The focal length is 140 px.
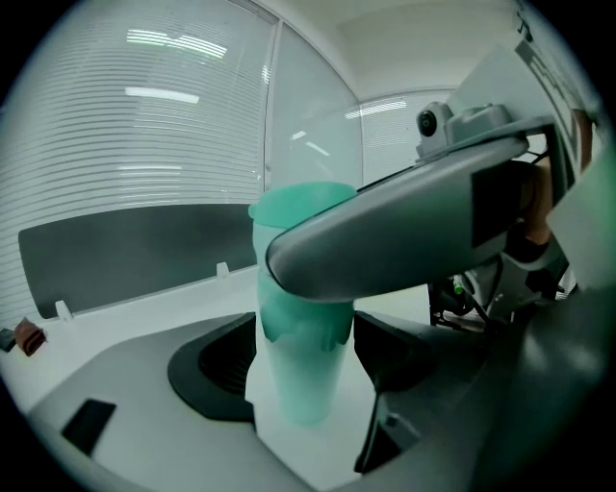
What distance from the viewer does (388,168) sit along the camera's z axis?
4.263 feet

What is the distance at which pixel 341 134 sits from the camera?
1.012m

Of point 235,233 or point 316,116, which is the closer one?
point 235,233

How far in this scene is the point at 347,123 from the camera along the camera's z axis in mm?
1095

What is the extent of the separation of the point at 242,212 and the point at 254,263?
0.206 meters

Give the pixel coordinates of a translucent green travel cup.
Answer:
(297, 370)

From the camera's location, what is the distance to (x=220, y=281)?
43.2cm

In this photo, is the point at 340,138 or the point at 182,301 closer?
the point at 182,301

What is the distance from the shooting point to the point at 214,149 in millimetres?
396

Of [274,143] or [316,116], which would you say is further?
[316,116]

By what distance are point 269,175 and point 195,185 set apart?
0.296m

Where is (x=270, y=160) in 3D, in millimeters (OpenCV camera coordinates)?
(-160, -362, 573)

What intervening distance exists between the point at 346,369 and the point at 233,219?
507mm

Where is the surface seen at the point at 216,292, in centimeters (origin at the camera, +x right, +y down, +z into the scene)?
(-26.2, 14.0, 36.4)

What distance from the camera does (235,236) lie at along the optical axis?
48.0cm

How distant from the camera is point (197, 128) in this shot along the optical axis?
1.094 feet

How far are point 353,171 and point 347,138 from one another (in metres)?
0.306

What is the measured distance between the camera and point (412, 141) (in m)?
1.082
